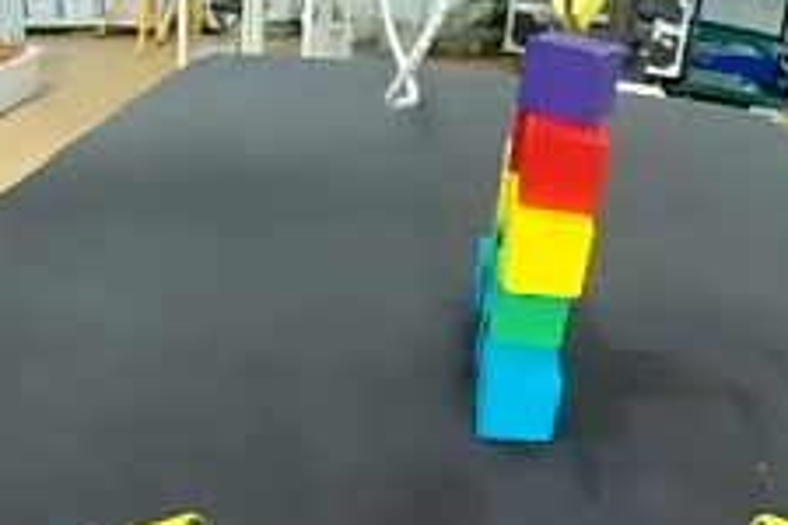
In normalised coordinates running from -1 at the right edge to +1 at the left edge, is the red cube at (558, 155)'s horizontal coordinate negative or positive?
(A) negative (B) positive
A
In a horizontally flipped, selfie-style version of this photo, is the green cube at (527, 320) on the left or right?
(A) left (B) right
A
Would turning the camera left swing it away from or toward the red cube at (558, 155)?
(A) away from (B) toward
A
